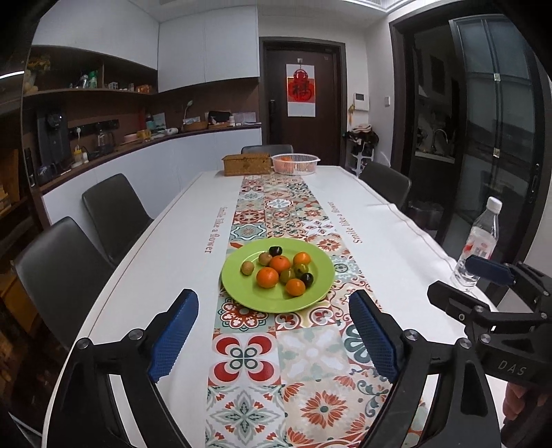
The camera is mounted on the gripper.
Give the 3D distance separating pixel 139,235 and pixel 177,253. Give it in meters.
Approx. 0.726 meters
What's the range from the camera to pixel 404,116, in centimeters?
Approx. 148.0 centimeters
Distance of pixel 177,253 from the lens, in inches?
Approx. 19.6 inches
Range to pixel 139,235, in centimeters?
Approx. 101.7 centimeters
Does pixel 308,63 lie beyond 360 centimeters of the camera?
Nope
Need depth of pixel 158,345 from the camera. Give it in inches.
Approx. 2.7 inches
